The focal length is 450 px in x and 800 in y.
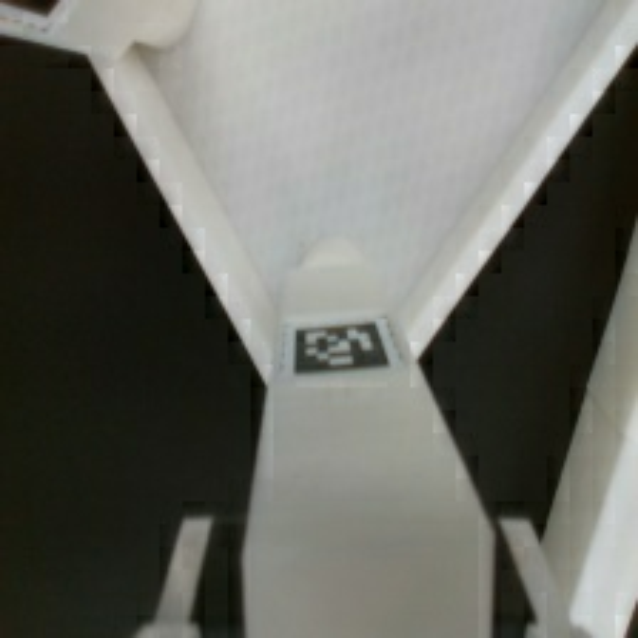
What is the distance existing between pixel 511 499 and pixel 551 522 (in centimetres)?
1.5

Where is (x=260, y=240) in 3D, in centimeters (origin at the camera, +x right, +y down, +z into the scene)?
(-2.6, -1.7, 18.6)

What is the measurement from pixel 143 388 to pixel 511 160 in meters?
0.161

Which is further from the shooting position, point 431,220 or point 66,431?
point 66,431

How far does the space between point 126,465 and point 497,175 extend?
0.174m

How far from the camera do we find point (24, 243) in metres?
0.197

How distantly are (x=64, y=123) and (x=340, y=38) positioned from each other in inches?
4.59

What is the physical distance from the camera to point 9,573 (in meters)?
0.220

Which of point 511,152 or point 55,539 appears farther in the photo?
point 55,539

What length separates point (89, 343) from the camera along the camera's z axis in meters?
0.200

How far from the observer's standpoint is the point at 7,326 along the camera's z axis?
20.3 centimetres

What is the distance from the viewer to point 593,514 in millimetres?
157

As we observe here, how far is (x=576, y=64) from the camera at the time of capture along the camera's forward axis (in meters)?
0.157

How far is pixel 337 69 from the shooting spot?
6.88 inches

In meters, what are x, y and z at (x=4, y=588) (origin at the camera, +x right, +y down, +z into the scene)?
(-0.158, 0.076, 0.222)

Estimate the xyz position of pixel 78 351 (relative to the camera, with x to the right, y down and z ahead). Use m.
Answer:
(-0.109, 0.009, 0.201)

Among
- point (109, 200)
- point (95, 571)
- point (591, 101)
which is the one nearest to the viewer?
point (591, 101)

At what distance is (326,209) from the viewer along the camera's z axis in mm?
182

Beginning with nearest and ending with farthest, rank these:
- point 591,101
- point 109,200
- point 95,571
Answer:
1. point 591,101
2. point 109,200
3. point 95,571

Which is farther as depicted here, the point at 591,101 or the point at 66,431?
the point at 66,431

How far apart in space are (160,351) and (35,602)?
102mm

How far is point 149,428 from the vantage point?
0.665 ft

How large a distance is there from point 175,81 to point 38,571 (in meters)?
0.151
